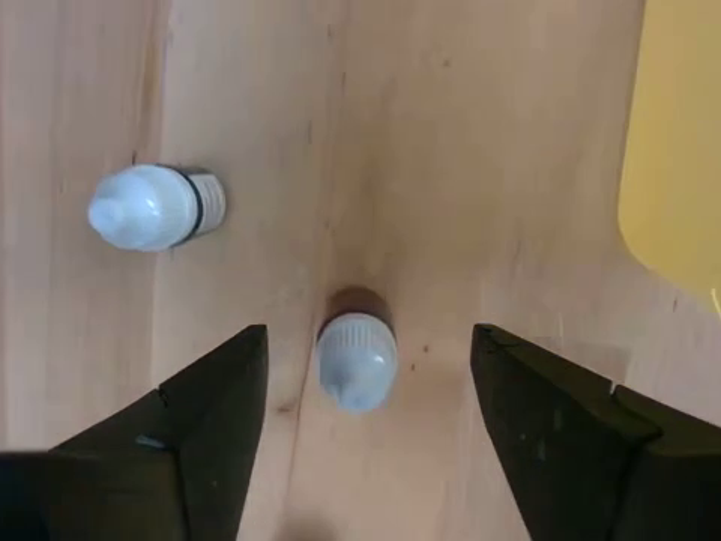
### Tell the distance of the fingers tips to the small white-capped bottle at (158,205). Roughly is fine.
0.06 m

